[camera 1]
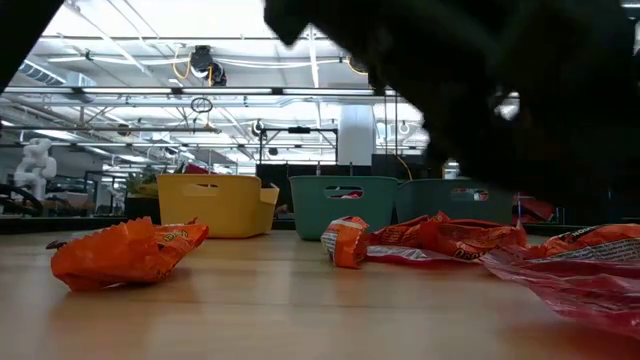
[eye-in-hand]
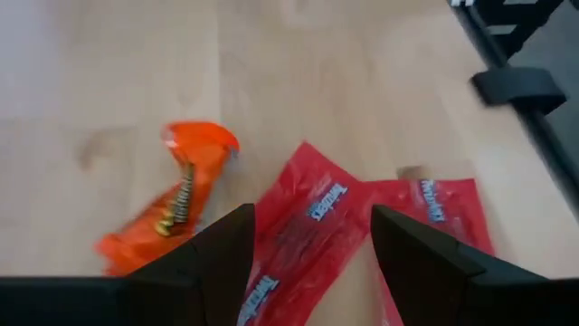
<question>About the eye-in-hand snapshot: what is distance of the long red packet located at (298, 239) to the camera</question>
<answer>5.4 in</answer>
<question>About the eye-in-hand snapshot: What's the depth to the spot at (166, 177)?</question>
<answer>6.2 in</answer>
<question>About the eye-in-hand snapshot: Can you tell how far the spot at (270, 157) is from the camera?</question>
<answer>6.5 in</answer>
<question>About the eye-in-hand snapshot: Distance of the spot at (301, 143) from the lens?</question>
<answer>6.7 in</answer>
